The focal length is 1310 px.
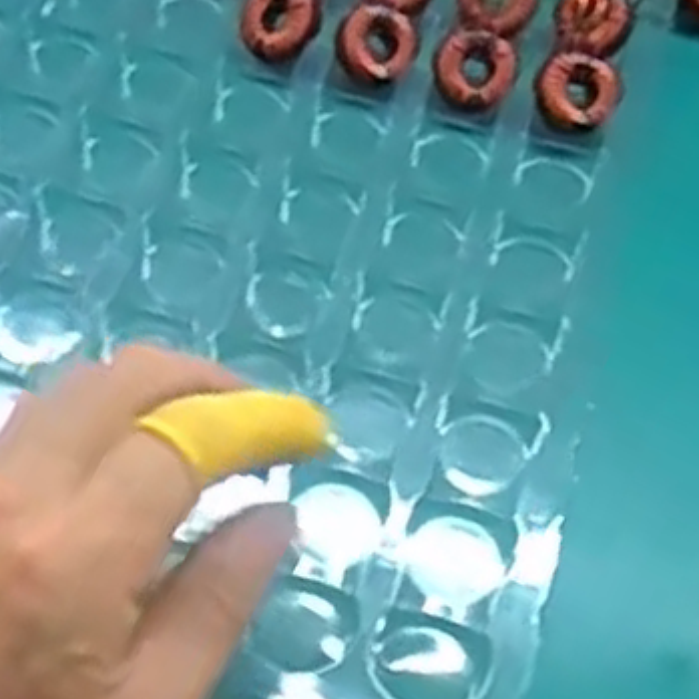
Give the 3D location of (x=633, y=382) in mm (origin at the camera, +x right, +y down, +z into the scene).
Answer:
(84, 10, 399)

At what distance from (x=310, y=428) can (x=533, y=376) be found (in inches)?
4.66

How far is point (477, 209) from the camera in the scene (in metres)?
0.419

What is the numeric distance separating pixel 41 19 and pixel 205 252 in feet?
0.349

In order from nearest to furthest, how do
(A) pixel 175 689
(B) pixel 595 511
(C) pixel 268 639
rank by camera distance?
(A) pixel 175 689 < (C) pixel 268 639 < (B) pixel 595 511

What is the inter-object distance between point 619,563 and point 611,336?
73 mm

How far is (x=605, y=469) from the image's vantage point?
38.4 centimetres

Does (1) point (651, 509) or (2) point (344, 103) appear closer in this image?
(1) point (651, 509)

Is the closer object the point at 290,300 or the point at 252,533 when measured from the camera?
the point at 252,533

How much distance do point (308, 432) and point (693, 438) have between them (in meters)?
0.148

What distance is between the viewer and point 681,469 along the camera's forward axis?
15.21 inches

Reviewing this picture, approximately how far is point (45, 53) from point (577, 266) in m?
0.193

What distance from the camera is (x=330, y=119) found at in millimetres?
432

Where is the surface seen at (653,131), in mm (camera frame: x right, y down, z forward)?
(99, -72, 442)

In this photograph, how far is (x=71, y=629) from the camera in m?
0.247

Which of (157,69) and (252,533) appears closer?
(252,533)

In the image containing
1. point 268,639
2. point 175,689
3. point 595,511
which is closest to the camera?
point 175,689

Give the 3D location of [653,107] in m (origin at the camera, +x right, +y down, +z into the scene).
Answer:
(0.101, -0.081, 0.448)

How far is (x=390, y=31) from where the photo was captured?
1.450 ft

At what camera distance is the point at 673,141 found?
442 millimetres

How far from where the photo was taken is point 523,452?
381mm

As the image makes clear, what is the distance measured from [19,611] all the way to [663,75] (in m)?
0.308

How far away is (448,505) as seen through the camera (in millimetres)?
354
